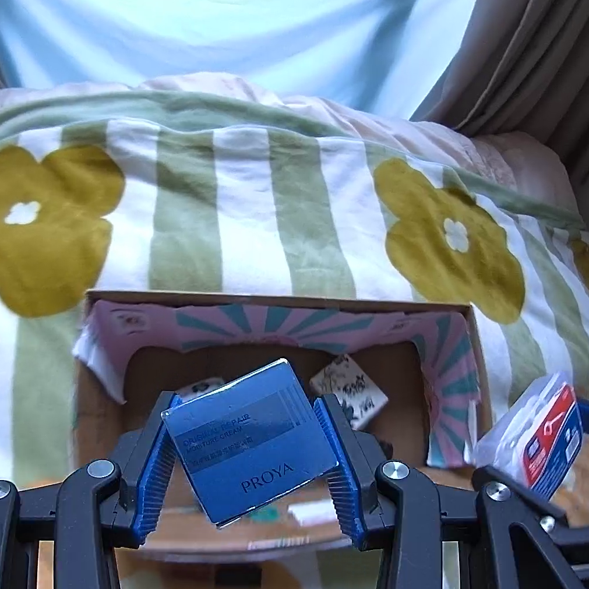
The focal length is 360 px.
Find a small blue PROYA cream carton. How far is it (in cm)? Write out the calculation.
Position in the image: (252, 442)
Edges: (185, 472), (313, 412)
Span in pixels = √((313 − 185)² + (472 − 412)²) = 141 px
True span ≈ 3.7 cm
Depth = focal length × true span / span in pixels = 360 × 3.7 / 141 = 9.4 cm
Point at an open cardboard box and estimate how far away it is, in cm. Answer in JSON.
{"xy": [479, 358], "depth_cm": 28.2}
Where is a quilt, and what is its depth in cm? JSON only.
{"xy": [28, 229], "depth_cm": 35.9}
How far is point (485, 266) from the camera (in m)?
0.44
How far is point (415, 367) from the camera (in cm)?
36.9
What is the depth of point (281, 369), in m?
0.10
